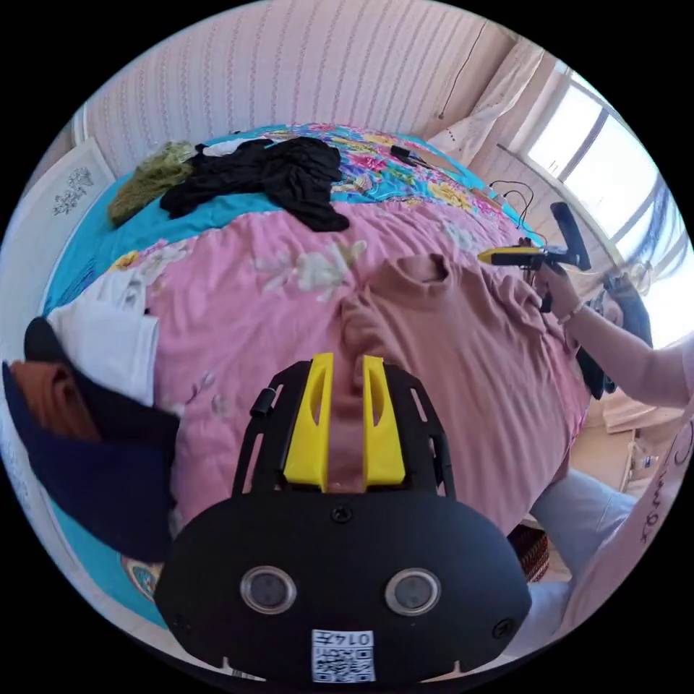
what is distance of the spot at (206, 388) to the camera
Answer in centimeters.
Around 24.4 centimeters.
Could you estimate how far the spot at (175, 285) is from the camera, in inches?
The camera is 10.7 inches from the spot at (175, 285).
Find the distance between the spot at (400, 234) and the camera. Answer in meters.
Depth: 0.413 meters.
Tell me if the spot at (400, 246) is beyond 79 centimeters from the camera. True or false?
False.
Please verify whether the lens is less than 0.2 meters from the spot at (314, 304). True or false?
False.
